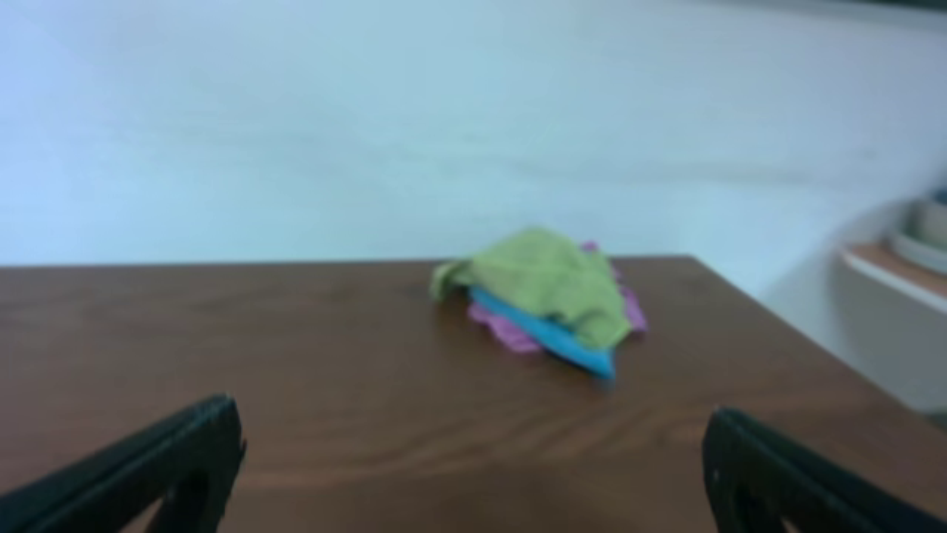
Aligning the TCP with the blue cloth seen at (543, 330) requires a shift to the right.
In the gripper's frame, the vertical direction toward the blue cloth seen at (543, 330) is down.
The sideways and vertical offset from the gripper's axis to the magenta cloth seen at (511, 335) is 4.1 centimeters to the right and 20.0 centimeters down.
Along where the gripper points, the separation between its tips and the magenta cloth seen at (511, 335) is 34.8 centimeters.
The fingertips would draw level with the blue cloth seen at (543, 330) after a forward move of 33.8 centimeters.
